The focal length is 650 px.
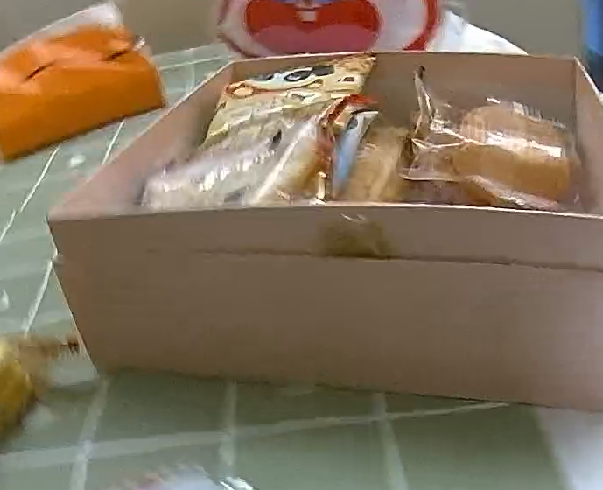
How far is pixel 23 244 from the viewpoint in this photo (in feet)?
1.185

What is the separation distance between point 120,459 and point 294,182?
0.351 feet

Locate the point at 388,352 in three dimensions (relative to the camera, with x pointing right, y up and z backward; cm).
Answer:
(2.7, -3.3, -20.3)

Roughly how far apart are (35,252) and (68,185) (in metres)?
0.097

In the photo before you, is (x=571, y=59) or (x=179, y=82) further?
(x=179, y=82)

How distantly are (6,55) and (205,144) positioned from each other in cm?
32.5

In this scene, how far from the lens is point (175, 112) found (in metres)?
0.306

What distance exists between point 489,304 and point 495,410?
37mm

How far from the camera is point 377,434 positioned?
0.634ft

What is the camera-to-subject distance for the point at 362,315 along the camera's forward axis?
0.652 ft

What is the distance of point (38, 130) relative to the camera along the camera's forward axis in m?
0.513

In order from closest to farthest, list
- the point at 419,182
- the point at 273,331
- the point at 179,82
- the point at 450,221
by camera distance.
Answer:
the point at 450,221, the point at 273,331, the point at 419,182, the point at 179,82

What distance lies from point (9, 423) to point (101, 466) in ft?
0.157

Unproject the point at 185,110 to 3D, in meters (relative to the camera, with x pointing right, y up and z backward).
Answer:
(-0.055, 0.068, -0.316)

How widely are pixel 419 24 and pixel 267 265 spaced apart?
0.372 metres

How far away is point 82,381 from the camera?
0.237m

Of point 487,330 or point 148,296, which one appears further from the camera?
point 148,296

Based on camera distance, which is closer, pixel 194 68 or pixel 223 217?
pixel 223 217

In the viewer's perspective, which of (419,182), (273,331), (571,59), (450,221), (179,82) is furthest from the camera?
(179,82)

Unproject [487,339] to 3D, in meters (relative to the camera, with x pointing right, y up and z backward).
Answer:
(0.056, -0.027, -0.190)

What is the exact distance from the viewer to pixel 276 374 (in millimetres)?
220

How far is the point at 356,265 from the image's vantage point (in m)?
0.192

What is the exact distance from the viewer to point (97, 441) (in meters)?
0.206
